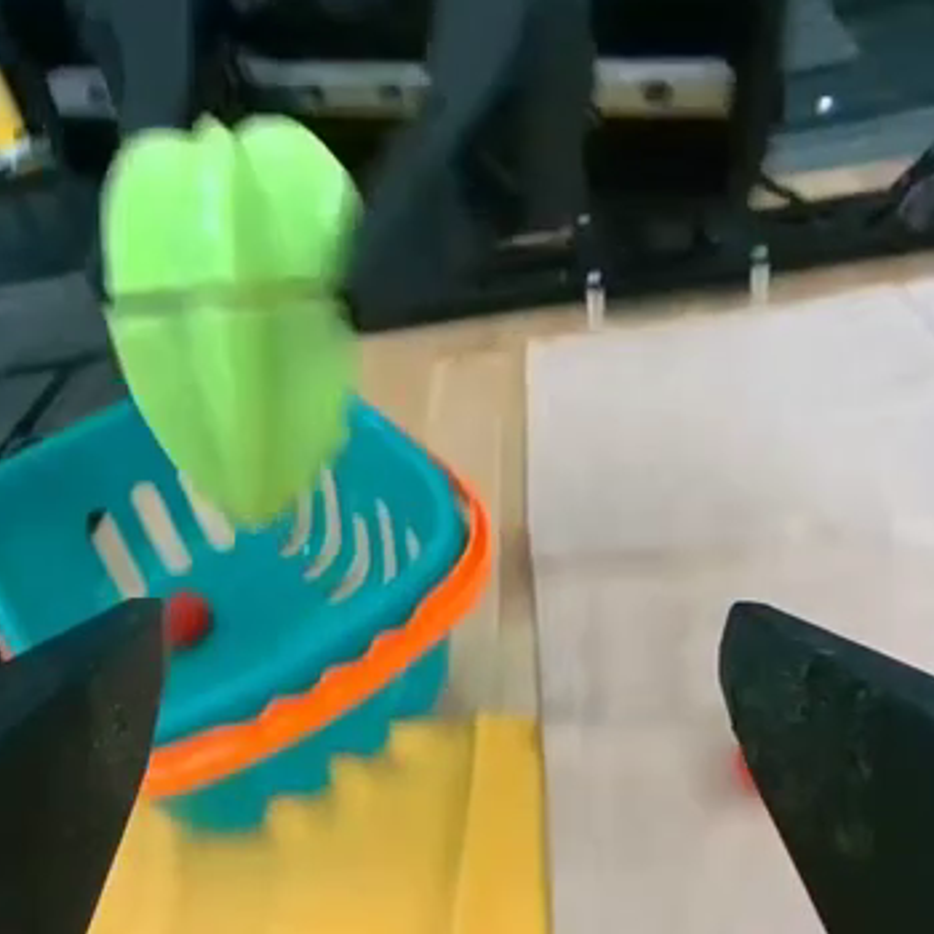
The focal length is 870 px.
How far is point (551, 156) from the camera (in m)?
0.177
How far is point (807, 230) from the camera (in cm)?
56.9
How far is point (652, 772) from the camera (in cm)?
30.0
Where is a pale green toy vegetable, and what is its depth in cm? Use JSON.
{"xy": [230, 201], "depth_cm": 14.3}
